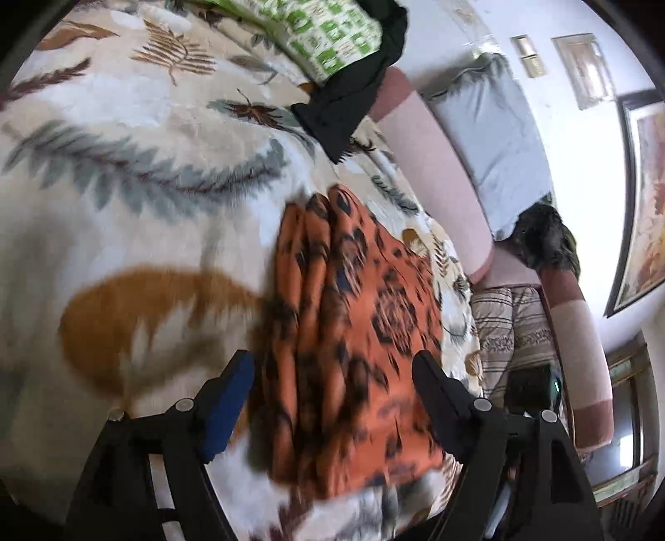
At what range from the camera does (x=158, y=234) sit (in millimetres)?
118

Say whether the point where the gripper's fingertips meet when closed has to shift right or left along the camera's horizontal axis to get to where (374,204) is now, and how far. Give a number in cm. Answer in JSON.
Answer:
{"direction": "right", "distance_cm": 7.4}

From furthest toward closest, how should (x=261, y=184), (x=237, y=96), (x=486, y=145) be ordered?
(x=486, y=145) → (x=237, y=96) → (x=261, y=184)

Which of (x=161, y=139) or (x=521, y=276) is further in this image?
(x=521, y=276)

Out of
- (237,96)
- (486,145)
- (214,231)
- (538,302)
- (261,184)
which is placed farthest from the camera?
(538,302)

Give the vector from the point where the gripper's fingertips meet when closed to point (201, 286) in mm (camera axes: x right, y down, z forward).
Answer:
(-74, -35, 1)

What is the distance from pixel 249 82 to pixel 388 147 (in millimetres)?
389

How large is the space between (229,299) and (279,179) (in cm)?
11.1

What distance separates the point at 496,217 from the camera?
786mm

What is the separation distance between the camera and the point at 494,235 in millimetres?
887

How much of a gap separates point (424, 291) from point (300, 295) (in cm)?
17.4

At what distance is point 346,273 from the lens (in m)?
0.17

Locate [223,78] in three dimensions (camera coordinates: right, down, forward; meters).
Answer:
(-0.126, -0.242, 0.204)

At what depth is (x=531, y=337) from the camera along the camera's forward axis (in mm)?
716

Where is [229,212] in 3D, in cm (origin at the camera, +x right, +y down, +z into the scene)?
(-6.9, -5.0, 15.8)

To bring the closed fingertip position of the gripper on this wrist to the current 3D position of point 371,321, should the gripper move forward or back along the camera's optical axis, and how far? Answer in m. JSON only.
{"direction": "forward", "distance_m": 0.043}

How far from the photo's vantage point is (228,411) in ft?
0.26

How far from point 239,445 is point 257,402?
29 mm

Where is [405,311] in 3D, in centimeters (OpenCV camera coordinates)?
(6.6, 2.3, 22.3)

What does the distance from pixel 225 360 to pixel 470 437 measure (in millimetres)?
123

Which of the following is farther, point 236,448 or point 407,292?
point 407,292

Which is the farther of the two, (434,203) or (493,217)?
(493,217)

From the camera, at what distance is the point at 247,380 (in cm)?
10.0

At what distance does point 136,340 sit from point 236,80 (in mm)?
309

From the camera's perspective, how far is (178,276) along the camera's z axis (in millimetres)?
122

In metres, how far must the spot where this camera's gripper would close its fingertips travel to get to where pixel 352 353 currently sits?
0.02

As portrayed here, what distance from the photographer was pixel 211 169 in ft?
0.51
